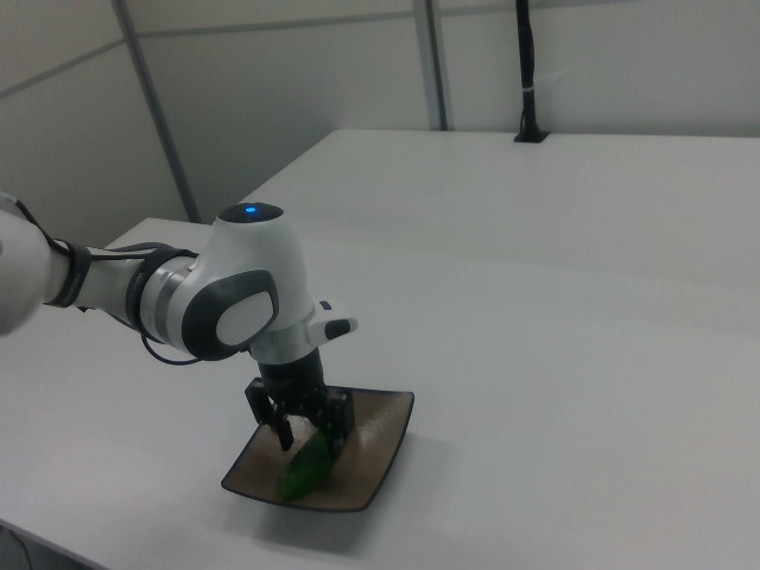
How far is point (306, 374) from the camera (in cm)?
84.7
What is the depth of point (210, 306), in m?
0.701
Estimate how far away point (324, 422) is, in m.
0.894
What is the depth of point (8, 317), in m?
0.552
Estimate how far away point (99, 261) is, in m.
0.730
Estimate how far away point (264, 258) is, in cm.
74.9
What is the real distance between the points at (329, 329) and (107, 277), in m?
0.248
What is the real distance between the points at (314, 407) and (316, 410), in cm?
0.4
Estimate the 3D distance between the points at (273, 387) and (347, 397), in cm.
9.0
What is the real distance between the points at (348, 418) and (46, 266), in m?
0.423
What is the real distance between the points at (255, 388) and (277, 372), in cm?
9.4
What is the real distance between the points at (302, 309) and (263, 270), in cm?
7.9
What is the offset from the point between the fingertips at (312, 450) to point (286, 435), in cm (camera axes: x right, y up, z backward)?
-3.4, 2.0, 0.1
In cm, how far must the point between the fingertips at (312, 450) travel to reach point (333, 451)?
4.3
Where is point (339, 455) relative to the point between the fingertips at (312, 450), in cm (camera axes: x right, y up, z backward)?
3.6, 0.0, 2.5
